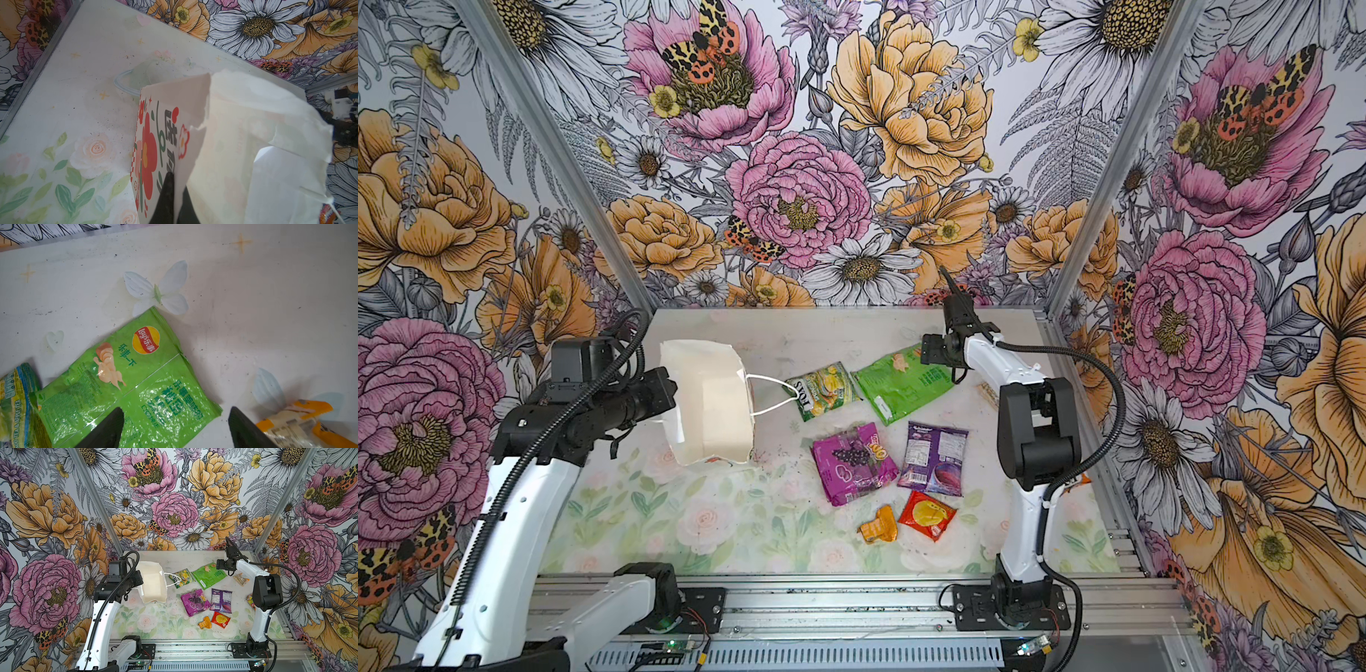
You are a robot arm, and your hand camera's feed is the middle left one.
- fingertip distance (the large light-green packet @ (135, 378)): 91 millimetres
